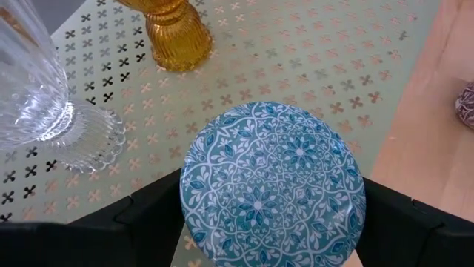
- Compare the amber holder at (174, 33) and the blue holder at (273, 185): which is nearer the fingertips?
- The closer one is the blue holder.
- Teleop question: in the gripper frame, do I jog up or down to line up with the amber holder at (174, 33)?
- Move up.
